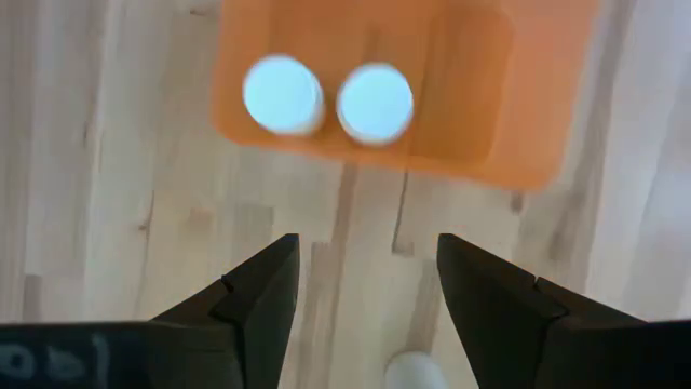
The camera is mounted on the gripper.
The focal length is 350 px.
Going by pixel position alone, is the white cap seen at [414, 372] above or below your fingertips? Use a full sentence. In the image, the white cap seen at [414, 372] is below the fingertips.
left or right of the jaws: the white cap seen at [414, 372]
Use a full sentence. For alignment with the white cap seen at [414, 372], the direction of travel is right.
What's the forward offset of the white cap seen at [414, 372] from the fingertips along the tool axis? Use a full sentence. Moving straight along its axis, the tool tip reaches the level of the white cap seen at [414, 372] after 4 in.
